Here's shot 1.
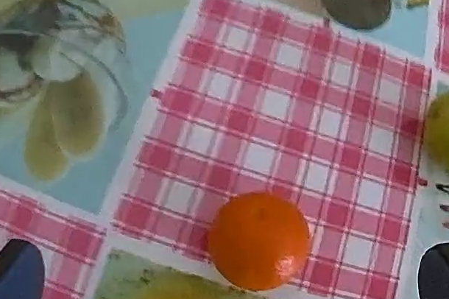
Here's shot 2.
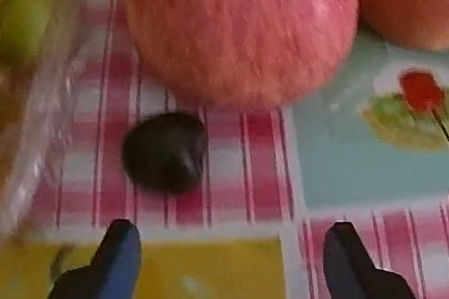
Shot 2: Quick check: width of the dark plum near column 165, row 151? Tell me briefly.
roughly 3.0 cm

